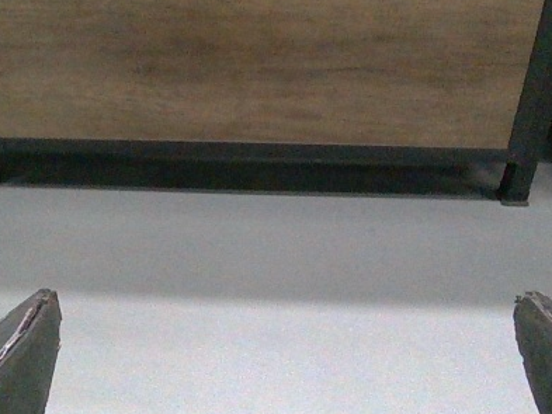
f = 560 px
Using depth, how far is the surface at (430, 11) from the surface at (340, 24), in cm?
Best guess: 13.8 cm.
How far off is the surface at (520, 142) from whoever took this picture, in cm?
That's 100.2 cm.
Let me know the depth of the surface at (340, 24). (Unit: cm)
The surface at (340, 24) sits about 87.3 cm away.
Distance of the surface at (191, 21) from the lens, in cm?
The surface at (191, 21) sits about 86.7 cm away.
